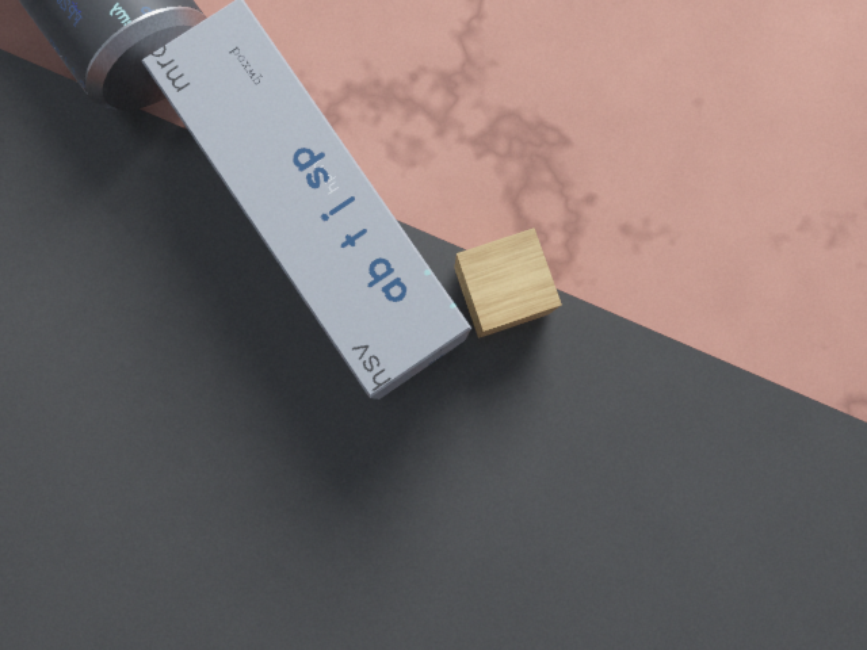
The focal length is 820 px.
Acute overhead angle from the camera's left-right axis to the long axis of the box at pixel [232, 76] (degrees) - 56 degrees
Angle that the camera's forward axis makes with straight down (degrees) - 6 degrees
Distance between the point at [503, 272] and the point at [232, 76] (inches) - 4.6 inches
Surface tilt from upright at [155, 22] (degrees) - 41 degrees
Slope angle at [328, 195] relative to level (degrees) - 0 degrees
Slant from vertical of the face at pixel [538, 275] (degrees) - 90 degrees
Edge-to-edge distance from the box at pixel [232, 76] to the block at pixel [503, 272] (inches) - 0.2 inches
